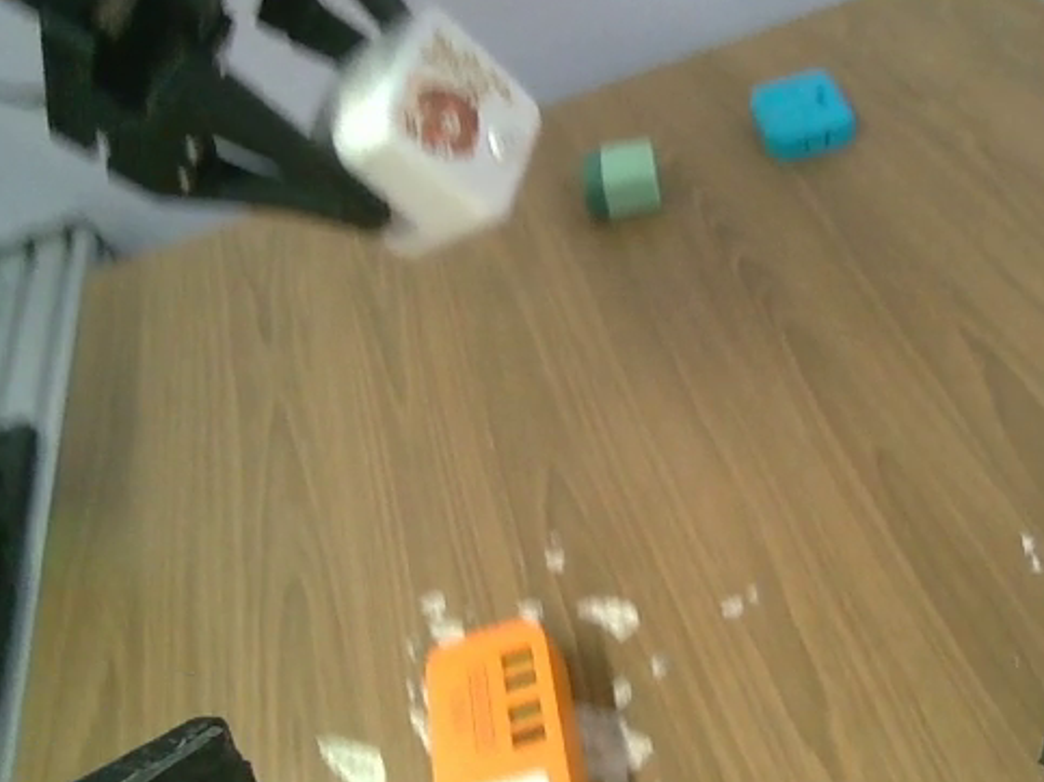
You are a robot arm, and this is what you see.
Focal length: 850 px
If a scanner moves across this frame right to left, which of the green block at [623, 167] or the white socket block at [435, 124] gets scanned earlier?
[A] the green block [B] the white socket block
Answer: A
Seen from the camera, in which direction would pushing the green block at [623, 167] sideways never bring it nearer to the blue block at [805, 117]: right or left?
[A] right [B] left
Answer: B
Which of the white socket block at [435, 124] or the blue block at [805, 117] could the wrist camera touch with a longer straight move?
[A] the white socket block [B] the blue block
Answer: B
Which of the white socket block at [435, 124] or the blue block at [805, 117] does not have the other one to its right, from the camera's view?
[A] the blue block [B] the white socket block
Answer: A
